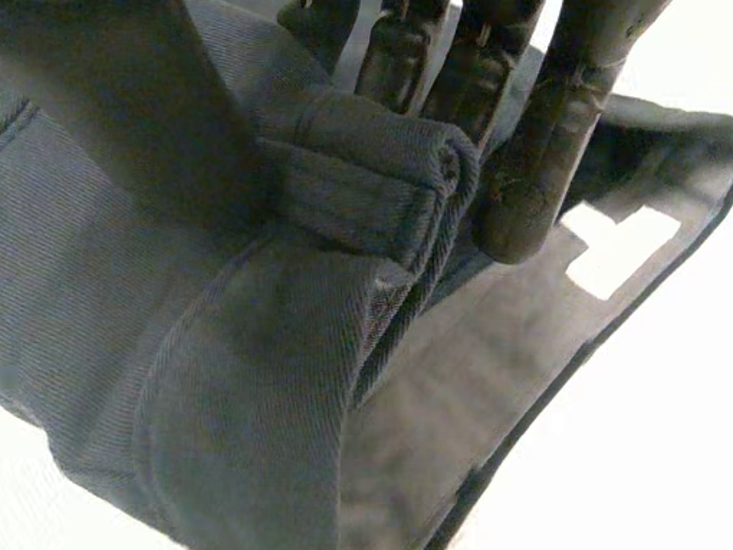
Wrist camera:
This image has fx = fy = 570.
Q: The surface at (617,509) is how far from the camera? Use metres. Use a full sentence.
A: The surface at (617,509) has a depth from the camera of 0.153 m.
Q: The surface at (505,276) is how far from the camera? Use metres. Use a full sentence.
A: The surface at (505,276) has a depth from the camera of 0.205 m.
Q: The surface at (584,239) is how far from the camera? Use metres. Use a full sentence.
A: The surface at (584,239) has a depth from the camera of 0.228 m.
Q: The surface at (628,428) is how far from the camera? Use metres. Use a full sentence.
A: The surface at (628,428) has a depth from the camera of 0.170 m.
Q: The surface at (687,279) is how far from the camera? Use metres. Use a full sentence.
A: The surface at (687,279) has a depth from the camera of 0.222 m.
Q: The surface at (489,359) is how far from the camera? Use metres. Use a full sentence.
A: The surface at (489,359) has a depth from the camera of 0.177 m.
